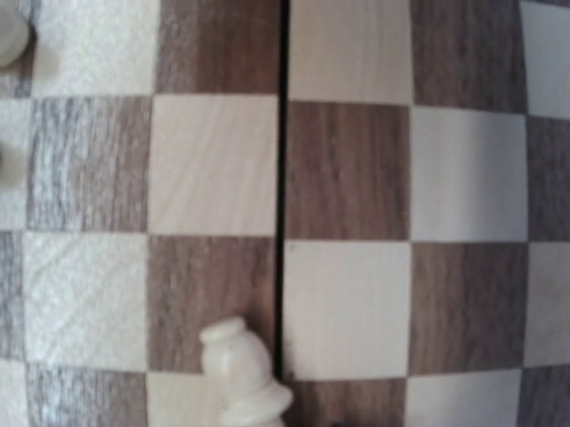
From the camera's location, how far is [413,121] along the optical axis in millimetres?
99

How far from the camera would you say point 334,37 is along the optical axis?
9.9 centimetres

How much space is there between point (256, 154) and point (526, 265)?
2.70 inches

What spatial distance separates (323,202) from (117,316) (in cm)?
5.2

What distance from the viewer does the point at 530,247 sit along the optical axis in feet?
0.327

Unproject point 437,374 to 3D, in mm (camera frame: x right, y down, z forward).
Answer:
(36, 37, 98)

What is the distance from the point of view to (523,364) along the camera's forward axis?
0.099m

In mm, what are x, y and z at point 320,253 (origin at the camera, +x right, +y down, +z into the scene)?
(8, 8, 97)

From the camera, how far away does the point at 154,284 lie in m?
0.096

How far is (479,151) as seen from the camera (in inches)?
3.92

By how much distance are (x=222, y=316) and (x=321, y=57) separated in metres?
0.061

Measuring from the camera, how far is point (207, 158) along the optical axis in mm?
97

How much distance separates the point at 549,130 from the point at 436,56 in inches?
1.33

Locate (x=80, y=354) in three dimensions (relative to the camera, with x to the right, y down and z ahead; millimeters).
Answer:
(-45, 32, 95)

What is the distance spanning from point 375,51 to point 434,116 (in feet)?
0.066

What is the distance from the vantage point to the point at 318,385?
97 millimetres

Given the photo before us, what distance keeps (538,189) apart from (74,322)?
0.368 ft

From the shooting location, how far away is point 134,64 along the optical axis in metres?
0.097
